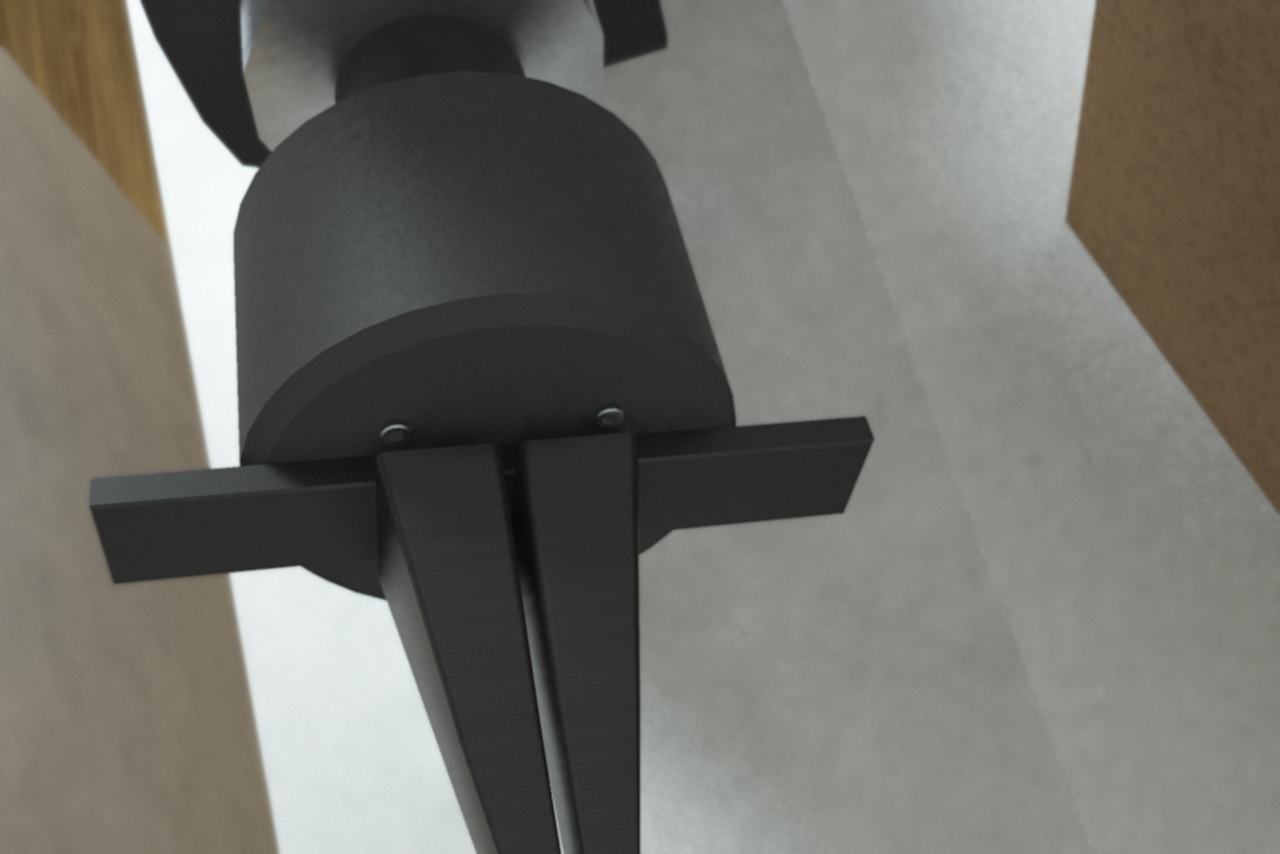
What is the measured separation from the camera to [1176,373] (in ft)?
1.225

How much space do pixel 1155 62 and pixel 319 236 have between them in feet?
0.656

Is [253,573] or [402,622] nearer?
[402,622]

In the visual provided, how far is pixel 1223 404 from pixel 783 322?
122mm

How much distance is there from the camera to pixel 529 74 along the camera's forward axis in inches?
11.72

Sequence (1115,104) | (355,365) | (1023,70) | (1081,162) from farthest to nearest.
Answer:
(1023,70), (1081,162), (1115,104), (355,365)

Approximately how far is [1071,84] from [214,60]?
10.21 inches

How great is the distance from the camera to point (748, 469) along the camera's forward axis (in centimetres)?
23.2

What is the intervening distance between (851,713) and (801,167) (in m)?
0.175

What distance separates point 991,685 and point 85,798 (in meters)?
0.479

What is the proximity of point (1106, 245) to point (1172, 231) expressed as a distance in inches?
1.66

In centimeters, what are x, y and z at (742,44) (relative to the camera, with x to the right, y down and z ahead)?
(3.4, -12.8, 45.9)

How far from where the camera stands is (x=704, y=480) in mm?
232

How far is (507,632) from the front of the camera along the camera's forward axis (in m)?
0.198

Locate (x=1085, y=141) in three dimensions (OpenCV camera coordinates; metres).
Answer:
(0.119, -0.076, 0.366)

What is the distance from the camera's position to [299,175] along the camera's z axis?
0.748 ft

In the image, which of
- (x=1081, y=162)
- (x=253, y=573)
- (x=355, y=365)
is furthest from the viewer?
(x=253, y=573)

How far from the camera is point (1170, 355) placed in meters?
0.372

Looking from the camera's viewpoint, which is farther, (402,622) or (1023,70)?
(1023,70)

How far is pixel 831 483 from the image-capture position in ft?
0.789

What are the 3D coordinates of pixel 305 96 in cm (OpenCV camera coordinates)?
(-7.1, -7.0, 29.1)

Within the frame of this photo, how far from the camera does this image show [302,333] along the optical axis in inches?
8.18
